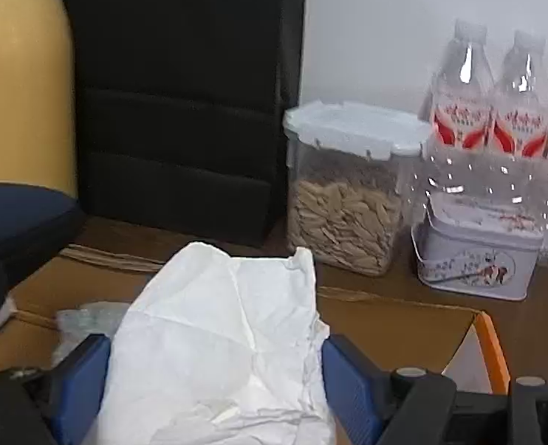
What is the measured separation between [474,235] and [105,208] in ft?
1.15

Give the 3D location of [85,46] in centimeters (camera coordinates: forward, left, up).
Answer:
(48.7, 17.8, 16.9)

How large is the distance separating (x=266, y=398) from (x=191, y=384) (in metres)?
0.02

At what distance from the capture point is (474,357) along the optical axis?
28.3 cm

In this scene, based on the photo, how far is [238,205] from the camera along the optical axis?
49.8 cm

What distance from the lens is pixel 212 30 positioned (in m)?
0.45

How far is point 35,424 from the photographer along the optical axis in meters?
0.07

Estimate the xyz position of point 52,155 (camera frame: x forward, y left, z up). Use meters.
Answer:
(0.424, 0.181, 0.055)

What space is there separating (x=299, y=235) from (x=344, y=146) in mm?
98

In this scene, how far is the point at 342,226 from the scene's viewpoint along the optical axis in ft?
1.53

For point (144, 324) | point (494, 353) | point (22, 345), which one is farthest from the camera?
point (22, 345)

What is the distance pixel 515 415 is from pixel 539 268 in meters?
0.50

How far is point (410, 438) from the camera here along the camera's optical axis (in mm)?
74

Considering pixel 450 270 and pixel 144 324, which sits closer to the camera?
pixel 144 324

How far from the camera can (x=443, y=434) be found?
76 millimetres

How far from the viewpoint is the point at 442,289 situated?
46.4 cm

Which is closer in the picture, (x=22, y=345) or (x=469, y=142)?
(x=22, y=345)
